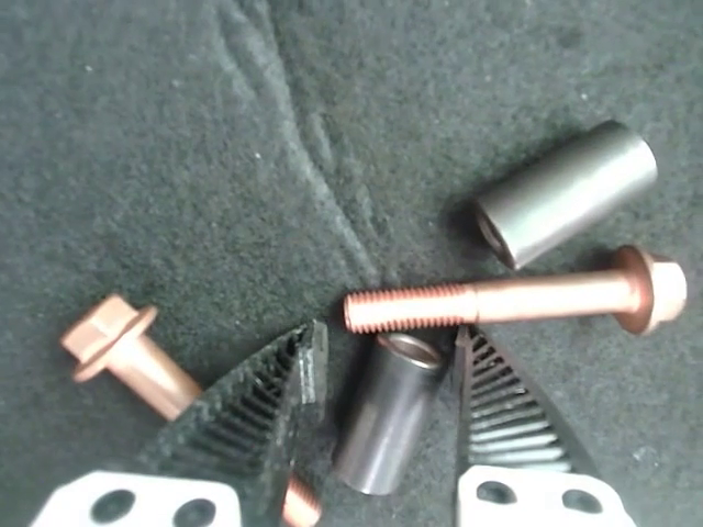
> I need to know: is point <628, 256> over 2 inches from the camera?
yes
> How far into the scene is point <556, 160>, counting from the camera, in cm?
12.4 centimetres
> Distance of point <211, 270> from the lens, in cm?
13.2 centimetres
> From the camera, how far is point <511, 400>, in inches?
3.8 inches
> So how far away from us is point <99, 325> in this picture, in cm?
11.7 centimetres
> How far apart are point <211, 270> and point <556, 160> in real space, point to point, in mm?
92 millimetres
